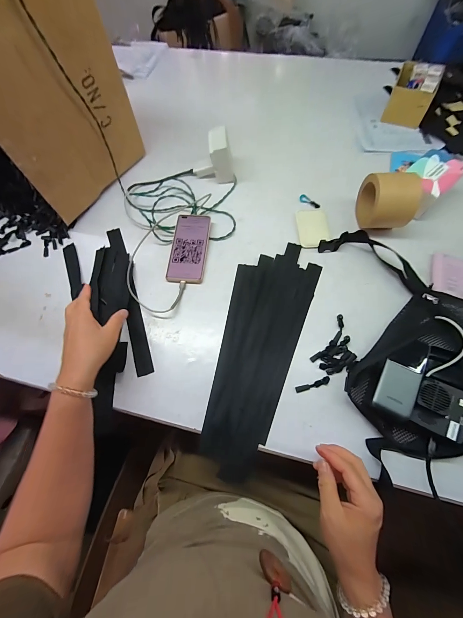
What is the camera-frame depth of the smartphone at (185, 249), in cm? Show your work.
Edges: (196, 215), (185, 283)
Real span across the line of sight ≈ 14.9 cm
Apparent span = sqrt((196 - 185)^2 + (283 - 215)^2) = 69 px
Focal length ≈ 250 px
Depth = focal length * real span / apparent span = 250 * 14.9 / 69 = 54.0 cm
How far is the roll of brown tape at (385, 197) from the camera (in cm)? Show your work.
Edges: (355, 200), (422, 200)
Real span across the line of sight ≈ 13.7 cm
Apparent span = 422 - 355 = 67 px
Depth = focal length * real span / apparent span = 250 * 13.7 / 67 = 51.1 cm
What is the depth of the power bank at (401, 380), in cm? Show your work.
Edges: (417, 341), (391, 413)
Real span across the line of sight ≈ 12.0 cm
Apparent span = sqrt((417 - 391)^2 + (413 - 341)^2) = 77 px
Depth = focal length * real span / apparent span = 250 * 12.0 / 77 = 39.0 cm
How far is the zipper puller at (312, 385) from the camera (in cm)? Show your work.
Edges: (295, 391), (329, 379)
Real span across the line of sight ≈ 6.3 cm
Apparent span = sqrt((329 - 295)^2 + (391 - 379)^2) = 36 px
Depth = focal length * real span / apparent span = 250 * 6.3 / 36 = 43.8 cm
